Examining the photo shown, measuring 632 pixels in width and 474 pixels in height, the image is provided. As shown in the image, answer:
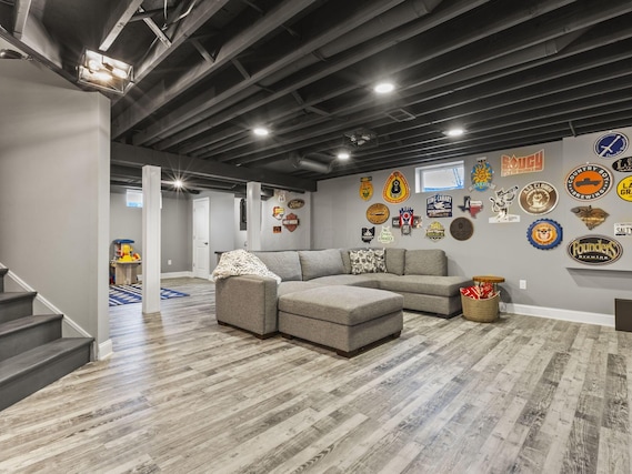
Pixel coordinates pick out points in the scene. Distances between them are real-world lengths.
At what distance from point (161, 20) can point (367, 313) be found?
2.70m

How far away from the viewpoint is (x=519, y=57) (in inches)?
89.7

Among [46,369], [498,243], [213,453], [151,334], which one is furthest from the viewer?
[498,243]

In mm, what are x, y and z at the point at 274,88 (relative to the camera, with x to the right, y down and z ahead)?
(-356, -1306, 2933)

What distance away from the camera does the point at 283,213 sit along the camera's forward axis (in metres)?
7.67

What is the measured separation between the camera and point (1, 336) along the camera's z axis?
7.84 feet

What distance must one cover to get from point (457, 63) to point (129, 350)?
12.2ft

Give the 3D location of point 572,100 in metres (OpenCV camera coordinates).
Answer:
(2.39, -1.27, 3.00)

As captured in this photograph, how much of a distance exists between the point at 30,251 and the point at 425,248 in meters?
5.00

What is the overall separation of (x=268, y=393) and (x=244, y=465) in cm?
72

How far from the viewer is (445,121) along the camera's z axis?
3660mm

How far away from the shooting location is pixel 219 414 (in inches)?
79.6

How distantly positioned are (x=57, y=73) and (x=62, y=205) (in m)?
1.09

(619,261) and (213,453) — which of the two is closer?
(213,453)

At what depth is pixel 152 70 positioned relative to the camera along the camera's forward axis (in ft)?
8.98

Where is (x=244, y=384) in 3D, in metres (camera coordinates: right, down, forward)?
(-0.51, 1.07, 2.43)

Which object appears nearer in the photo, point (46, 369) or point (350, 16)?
point (350, 16)

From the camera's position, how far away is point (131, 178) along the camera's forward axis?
6457 mm

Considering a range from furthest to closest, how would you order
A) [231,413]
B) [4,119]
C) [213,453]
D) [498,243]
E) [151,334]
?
[498,243] > [151,334] > [4,119] > [231,413] > [213,453]

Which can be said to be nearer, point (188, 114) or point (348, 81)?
point (348, 81)

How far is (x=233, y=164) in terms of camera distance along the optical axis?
5.88 meters

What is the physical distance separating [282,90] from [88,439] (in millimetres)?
2718

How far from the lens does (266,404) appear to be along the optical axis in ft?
7.00
